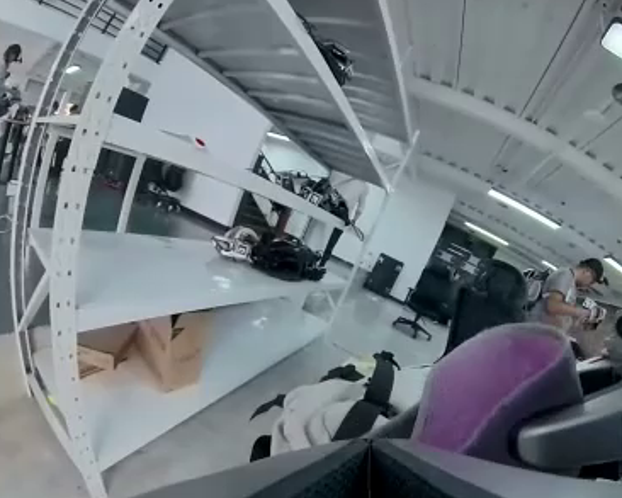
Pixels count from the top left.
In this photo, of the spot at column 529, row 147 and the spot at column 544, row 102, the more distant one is the spot at column 529, row 147.
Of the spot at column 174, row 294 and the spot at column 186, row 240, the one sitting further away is the spot at column 186, row 240.
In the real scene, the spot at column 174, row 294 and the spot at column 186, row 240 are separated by 2.2 feet, point to point.
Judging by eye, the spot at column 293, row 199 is 3.3 feet from the camera.
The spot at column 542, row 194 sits 9.9 feet from the camera.
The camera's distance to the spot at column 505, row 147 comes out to 9.0 feet.
